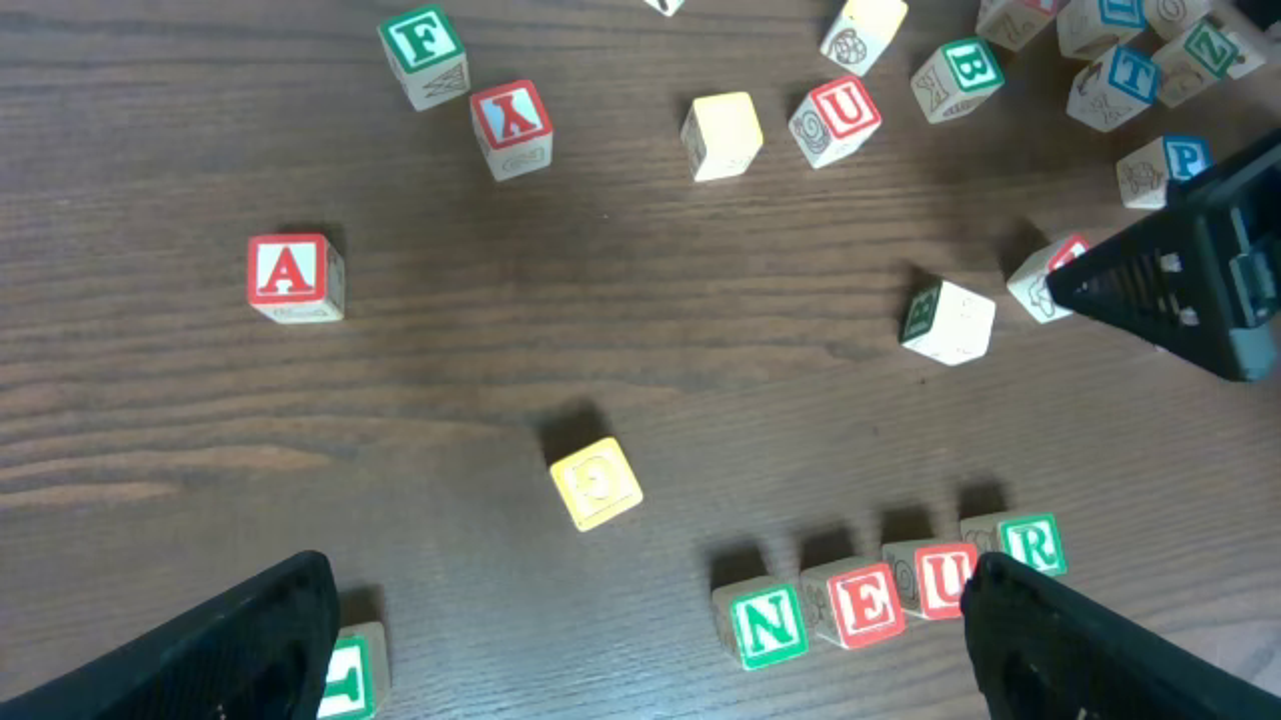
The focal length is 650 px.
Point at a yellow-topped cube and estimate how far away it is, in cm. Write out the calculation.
Location: (723, 137)
Edge pixels: (712, 97), (731, 175)
Size in pixels = sqrt((731 - 712)^2 + (175 - 97)^2) = 80 px
Physical size: about 3.9 cm
Depth = focal length * physical size / size in pixels = 650 * 3.9 / 80 = 31.7 cm
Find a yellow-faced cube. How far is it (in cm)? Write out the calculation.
Location: (597, 487)
Edge pixels: (563, 501), (629, 467)
Size in pixels = sqrt((629 - 563)^2 + (501 - 467)^2) = 74 px
Physical size: about 3.0 cm
Depth = focal length * physical size / size in pixels = 650 * 3.0 / 74 = 26.4 cm
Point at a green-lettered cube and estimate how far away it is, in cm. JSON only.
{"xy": [753, 603], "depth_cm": 27.1}
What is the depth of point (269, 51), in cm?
31.5
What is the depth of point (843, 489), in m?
0.319
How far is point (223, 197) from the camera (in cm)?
29.7
